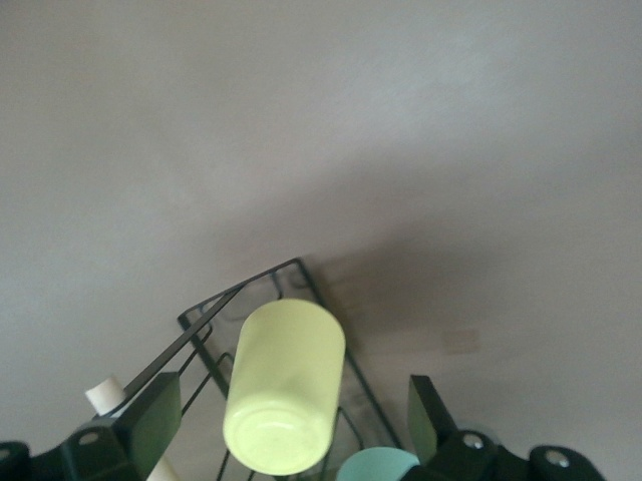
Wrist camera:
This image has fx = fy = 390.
(1) How much distance separates the camera from point (24, 449)? In centimetres, please. Just the number.
Solution: 10.8
(2) Which is farther out, point (202, 65) or point (264, 330)?
Solution: point (202, 65)
(3) What distance is point (550, 393) from the camera at? In centimetres, please. Just the number.
Solution: 33.2
(4) So how much further back is point (605, 449) than point (607, 131), then? In centimetres, please. Just the number.
Solution: 5.8
(5) please estimate depth for point (188, 294)
In centimetres, please. Just the number.
Solution: 36.2
